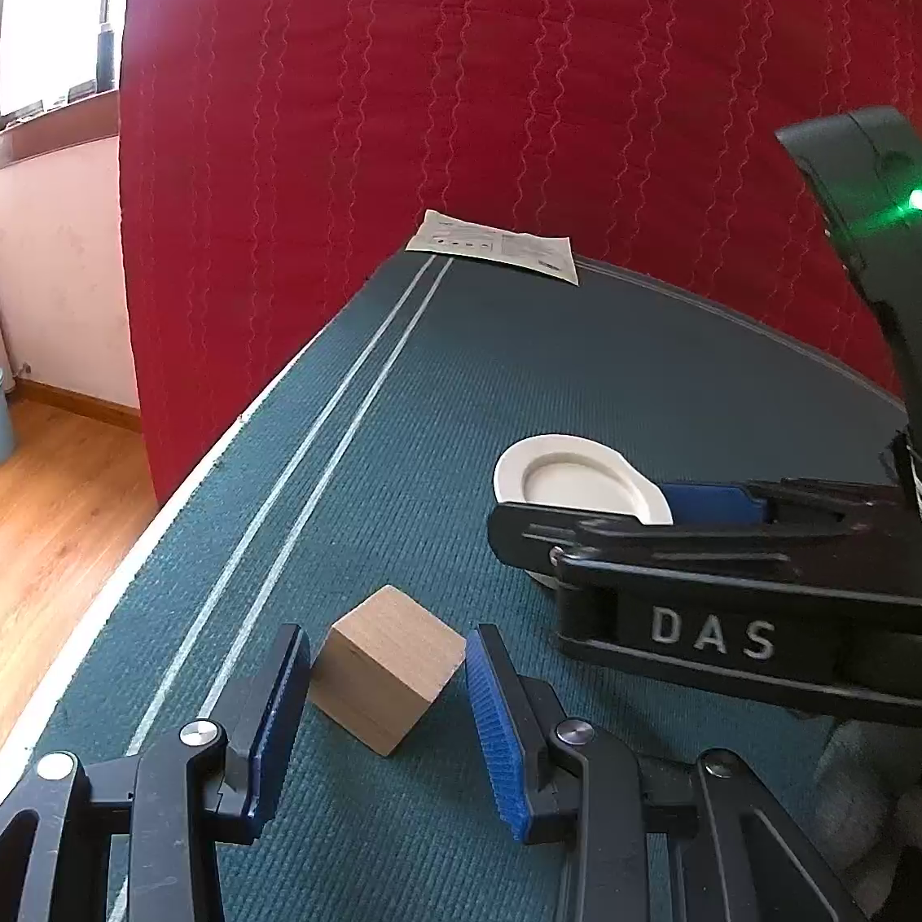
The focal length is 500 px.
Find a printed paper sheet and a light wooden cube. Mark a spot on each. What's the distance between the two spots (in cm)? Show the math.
Printed paper sheet: pixel (496, 246), depth ≈ 38.6 cm
Light wooden cube: pixel (390, 680), depth ≈ 11.2 cm
Gap in the image plane ≈ 27.9 cm
Depth gap = 38.6 - 11.2 = 27.4 cm
Total distance = √(gap in the image plane² + depth gap²) = √(27.9² + 27.4²) = 39.1 cm
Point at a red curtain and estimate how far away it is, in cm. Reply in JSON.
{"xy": [512, 98], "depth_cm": 35.9}
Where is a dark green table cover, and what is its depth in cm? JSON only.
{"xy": [471, 391], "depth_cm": 23.6}
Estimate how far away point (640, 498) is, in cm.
16.2
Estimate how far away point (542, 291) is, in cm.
34.1
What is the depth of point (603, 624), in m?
0.10
